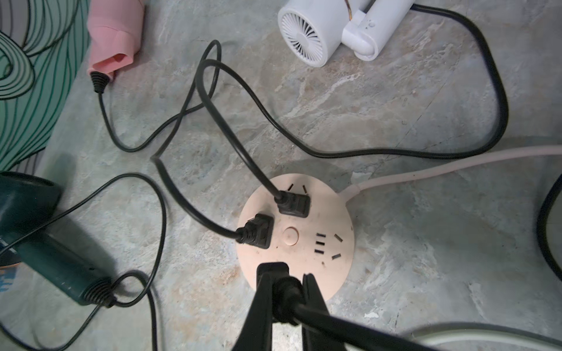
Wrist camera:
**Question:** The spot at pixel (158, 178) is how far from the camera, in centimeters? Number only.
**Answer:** 27.3

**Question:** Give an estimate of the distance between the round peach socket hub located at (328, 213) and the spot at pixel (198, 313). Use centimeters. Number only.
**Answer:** 17.8

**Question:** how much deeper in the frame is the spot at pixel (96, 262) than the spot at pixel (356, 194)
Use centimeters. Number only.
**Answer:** 8.9

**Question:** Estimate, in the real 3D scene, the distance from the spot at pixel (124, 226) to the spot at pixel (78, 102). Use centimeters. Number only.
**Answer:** 27.3

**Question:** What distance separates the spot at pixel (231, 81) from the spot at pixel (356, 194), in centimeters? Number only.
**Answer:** 21.6

